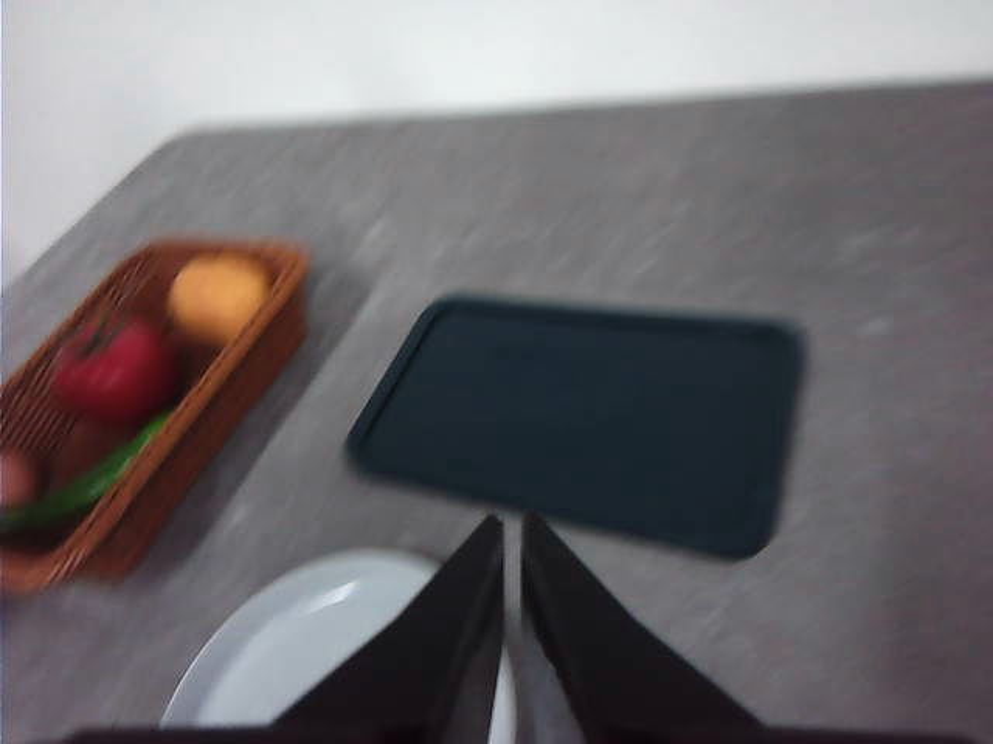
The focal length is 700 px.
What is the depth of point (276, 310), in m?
0.49
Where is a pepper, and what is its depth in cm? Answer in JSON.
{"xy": [64, 504], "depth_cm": 45.4}
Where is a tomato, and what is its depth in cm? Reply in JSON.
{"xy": [115, 368], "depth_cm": 49.2}
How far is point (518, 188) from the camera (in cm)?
61.4
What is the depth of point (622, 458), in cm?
40.1
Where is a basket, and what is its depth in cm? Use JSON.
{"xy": [109, 541], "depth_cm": 41.8}
